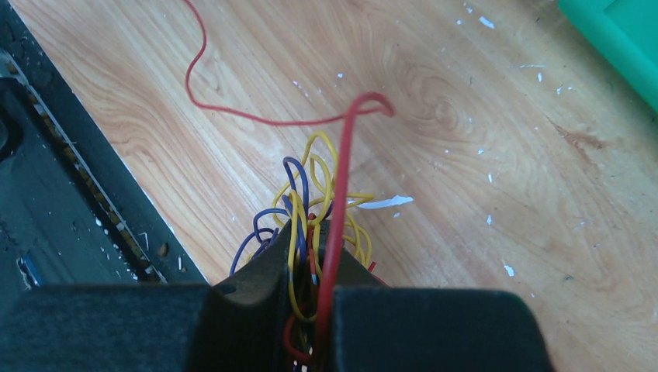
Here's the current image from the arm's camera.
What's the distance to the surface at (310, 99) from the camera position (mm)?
189 mm
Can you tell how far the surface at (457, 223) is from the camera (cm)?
17.0 cm
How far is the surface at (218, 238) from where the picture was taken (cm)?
20.0 cm
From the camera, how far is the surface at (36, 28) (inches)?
9.2 in
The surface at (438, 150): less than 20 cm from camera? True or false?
True
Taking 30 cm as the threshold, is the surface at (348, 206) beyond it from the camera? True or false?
False
